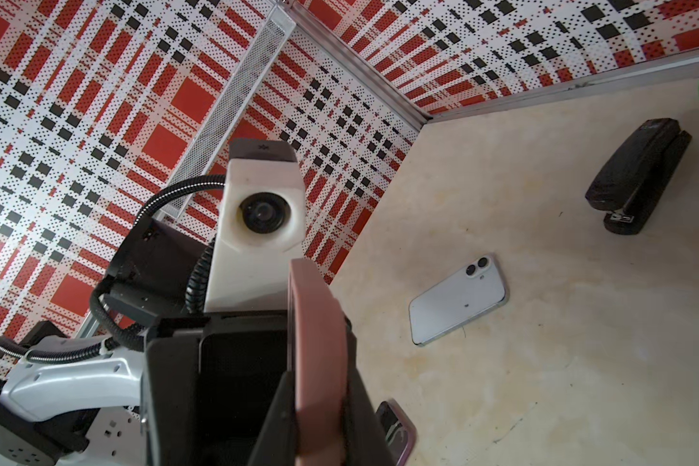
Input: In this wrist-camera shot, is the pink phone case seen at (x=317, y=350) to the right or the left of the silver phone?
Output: Left
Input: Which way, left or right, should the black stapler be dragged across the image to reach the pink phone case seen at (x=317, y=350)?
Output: Left
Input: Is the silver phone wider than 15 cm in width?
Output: Nope
